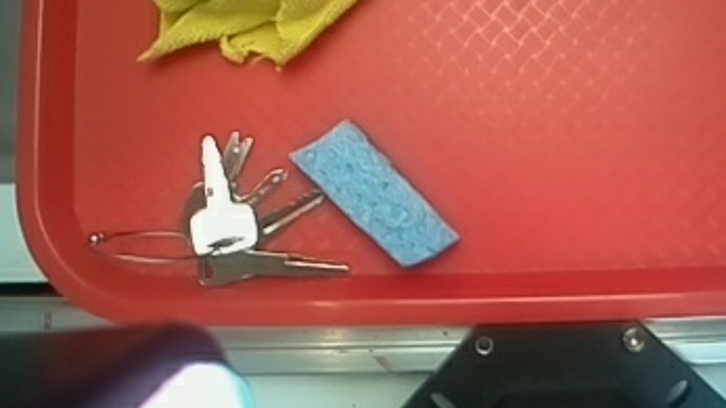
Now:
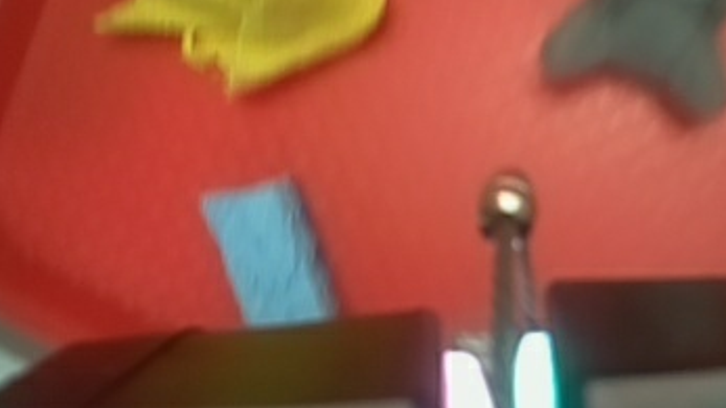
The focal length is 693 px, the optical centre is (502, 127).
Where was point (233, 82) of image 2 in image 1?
[282, 56]
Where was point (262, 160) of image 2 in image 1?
[319, 116]
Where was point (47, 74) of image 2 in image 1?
[104, 120]
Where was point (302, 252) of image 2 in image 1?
[385, 163]
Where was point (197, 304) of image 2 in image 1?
[311, 245]
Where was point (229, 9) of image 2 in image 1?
out of view
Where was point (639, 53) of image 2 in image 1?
out of view
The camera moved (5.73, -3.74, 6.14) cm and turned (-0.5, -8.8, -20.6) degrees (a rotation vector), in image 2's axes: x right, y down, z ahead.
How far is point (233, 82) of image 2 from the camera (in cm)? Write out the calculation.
Same point in image 1: (282, 56)
Lens distortion: small
Without the rotation = (282, 56) rotated by (0.5, 8.8, 20.6) degrees = (431, 0)
Disparity in x = 431 − 233 = 198 px
Pixels from centre = 431 − 502 = -71 px
Depth = (focal length × move right − pixels from centre × move ahead) / disparity = (693 × 5.73 − (-71) × 6.14) / 198 = (3970.89 − (-435.94)) / 198 = 4406.83 / 198 = 22.3 cm
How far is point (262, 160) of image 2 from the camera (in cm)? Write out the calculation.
Same point in image 1: (319, 116)
Lens distortion: small
Without the rotation = (319, 116) rotated by (0.5, 8.8, 20.6) degrees = (443, 67)
Disparity in x = 443 − 262 = 181 px
Pixels from centre = 443 − 502 = -59 px
Depth = (focal length × move right − pixels from centre × move ahead) / disparity = (693 × 5.73 − (-59) × 6.14) / 181 = (3970.89 − (-362.26)) / 181 = 4333.15 / 181 = 23.9 cm
